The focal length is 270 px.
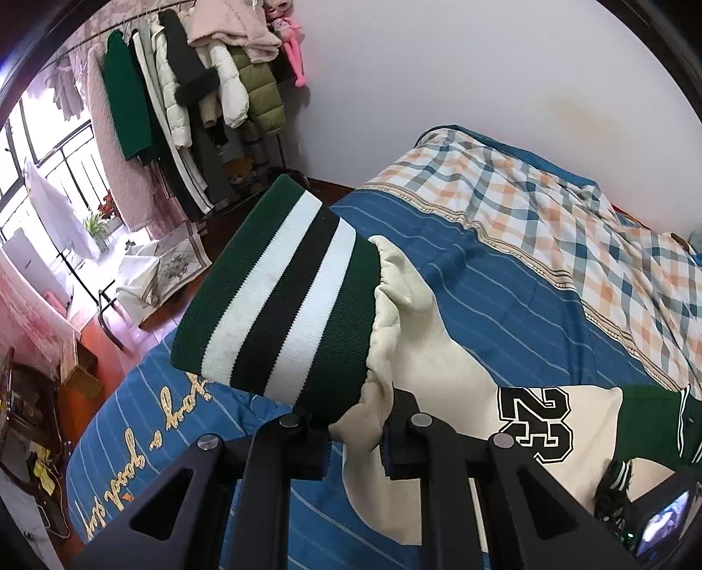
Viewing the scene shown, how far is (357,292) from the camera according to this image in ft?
0.338

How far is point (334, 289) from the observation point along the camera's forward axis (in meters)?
0.098

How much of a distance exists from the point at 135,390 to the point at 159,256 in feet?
3.860

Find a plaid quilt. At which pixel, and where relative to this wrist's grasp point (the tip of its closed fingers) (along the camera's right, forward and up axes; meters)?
(549, 210), offset (0.438, 0.330, 0.228)

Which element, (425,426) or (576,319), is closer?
(425,426)

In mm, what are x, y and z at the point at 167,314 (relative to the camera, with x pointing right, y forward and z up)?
(-896, 1108, -81)

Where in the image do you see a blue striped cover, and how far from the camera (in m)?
[504,297], 0.345 m

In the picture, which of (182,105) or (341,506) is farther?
(182,105)

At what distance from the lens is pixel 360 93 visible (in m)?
0.903

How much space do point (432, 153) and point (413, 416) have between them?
71.7 cm

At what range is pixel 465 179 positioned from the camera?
21.28 inches

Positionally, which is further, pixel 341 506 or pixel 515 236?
pixel 515 236

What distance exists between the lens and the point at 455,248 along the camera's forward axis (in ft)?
1.279

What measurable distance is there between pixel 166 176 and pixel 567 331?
133.7 centimetres

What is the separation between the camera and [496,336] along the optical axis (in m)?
0.306

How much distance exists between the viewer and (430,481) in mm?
53

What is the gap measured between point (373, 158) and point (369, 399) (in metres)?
1.244

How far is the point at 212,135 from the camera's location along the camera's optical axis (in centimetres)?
89.1

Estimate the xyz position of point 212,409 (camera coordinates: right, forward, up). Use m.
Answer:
(-0.159, 0.262, -0.128)
